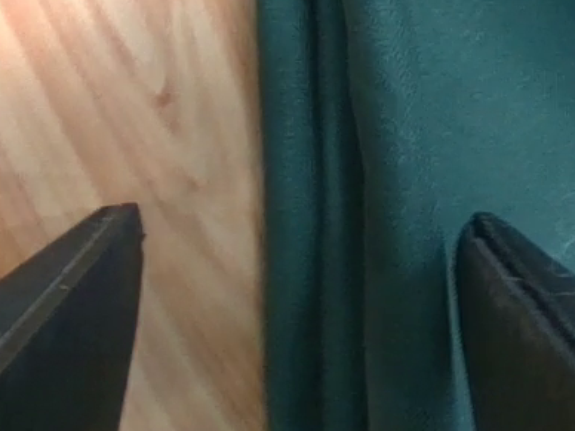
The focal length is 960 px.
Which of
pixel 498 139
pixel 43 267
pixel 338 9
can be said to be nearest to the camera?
pixel 43 267

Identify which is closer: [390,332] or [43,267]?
[43,267]

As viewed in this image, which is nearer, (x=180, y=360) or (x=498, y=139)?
(x=180, y=360)

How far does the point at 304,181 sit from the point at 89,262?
0.174 ft

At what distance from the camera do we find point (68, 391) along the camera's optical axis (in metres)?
0.11

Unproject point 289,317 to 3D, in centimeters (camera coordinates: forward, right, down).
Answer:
(16.9, 0.0, 1.7)

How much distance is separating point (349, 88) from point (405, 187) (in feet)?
0.07

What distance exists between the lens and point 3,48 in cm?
14.3

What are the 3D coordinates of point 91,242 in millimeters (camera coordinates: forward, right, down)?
(130, -26, 3)

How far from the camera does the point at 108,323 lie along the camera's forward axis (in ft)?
0.43

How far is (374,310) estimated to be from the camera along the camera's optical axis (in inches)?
6.31

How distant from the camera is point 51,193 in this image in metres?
0.15

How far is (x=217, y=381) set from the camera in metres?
0.17

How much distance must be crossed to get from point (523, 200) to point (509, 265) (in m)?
0.07

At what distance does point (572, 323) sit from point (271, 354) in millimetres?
80

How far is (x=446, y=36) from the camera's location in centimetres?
17.5

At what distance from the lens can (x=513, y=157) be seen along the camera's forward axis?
0.19m

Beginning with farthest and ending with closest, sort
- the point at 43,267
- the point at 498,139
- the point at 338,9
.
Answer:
the point at 498,139 > the point at 338,9 > the point at 43,267

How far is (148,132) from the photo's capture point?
15.5 cm

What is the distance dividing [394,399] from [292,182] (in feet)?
0.13

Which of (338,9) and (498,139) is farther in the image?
(498,139)

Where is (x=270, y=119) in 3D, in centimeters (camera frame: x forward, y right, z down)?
(16.3, -0.3, -1.7)
